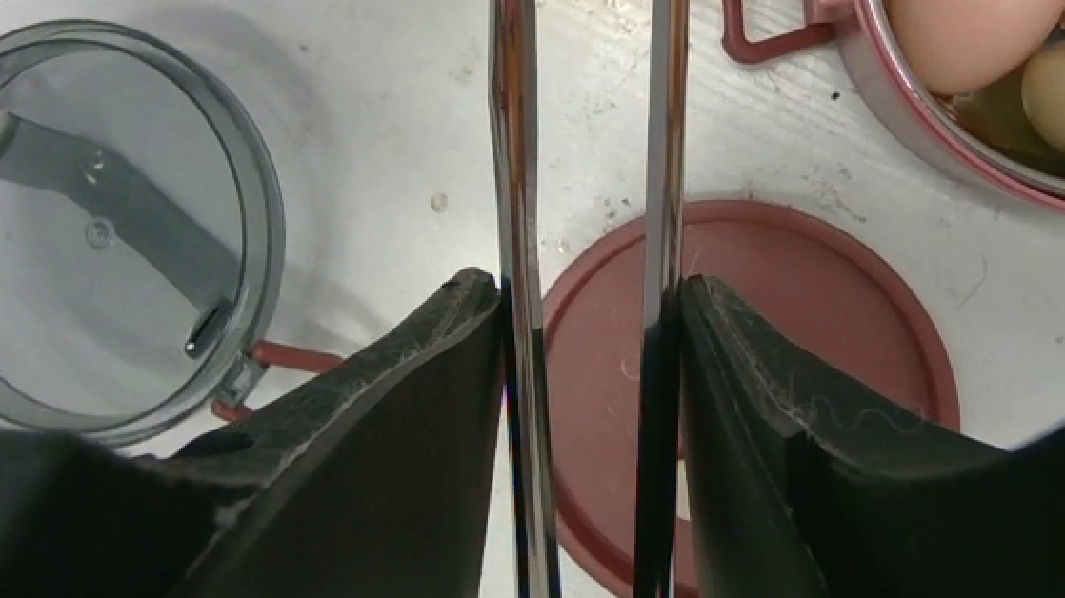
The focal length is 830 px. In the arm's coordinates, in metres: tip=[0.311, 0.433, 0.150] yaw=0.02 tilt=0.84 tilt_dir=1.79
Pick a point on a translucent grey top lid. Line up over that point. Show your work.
Translucent grey top lid: pixel (84, 210)
Where the gripper would land: (674, 213)
Error right in the picture ~ -0.227 m
Error up in the picture ~ -0.003 m
Picture right, in the arm's axes = (cos(yaw), sin(yaw)) = (cos(0.02), sin(0.02)) = (1.000, 0.020)
Picture up, in the arm's axes = (-sin(yaw), cos(yaw)) = (-0.020, 1.000)
Move = error right * picture right + error up * picture up = -0.227 * (1.000, 0.020) + (-0.003) * (-0.020, 1.000) = (-0.227, -0.008) m
Target = tip + move = (0.311, 0.433) + (-0.227, -0.008) = (0.084, 0.425) m
Length of the move = sqrt((-0.227)**2 + (-0.008)**2) = 0.227 m
Lined up already (within 0.02 m)? 0.227 >= 0.02, so no
